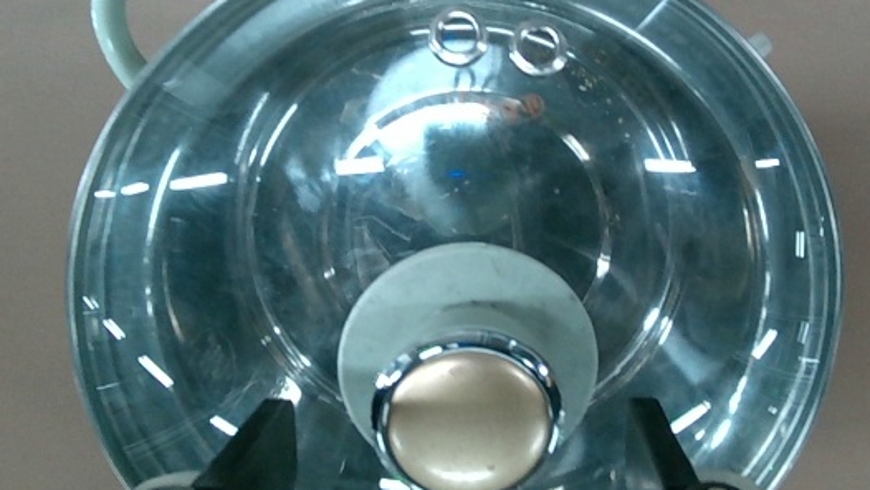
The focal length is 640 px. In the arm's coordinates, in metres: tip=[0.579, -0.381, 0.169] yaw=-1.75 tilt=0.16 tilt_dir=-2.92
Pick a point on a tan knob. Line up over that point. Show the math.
Tan knob: pixel (467, 421)
Going straight down, the gripper lands at: (461, 418)
Gap right in the image ~ 0.002 m
Gap up in the image ~ 0.008 m
Image right, in the arm's axes = (cos(yaw), sin(yaw)) = (cos(-1.75), sin(-1.75)) = (-0.178, -0.984)
Image up, in the arm's axes = (-sin(yaw), cos(yaw)) = (0.984, -0.178)
Move = gap right * image right + gap up * image up = 0.002 * (-0.178, -0.984) + 0.008 * (0.984, -0.178) = (0.008, -0.003) m
Goal = tip + move = (0.579, -0.381) + (0.008, -0.003) = (0.587, -0.384) m
Distance to move = sqrt(0.008**2 + (-0.003)**2) = 0.009 m
Lined up already (within 0.02 m)? 0.009 < 0.02, so yes
